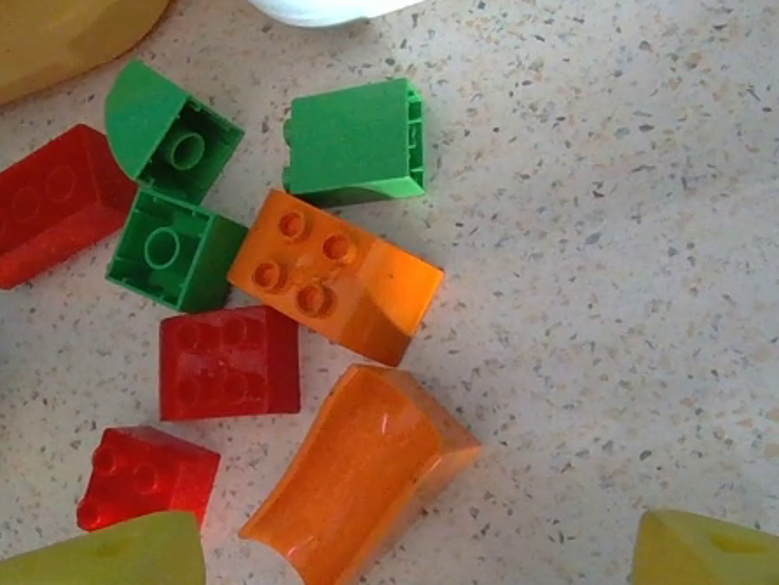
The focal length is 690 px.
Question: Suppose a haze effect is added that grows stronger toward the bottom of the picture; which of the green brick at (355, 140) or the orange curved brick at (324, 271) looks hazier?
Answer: the orange curved brick

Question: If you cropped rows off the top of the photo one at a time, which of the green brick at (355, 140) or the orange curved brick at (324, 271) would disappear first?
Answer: the green brick

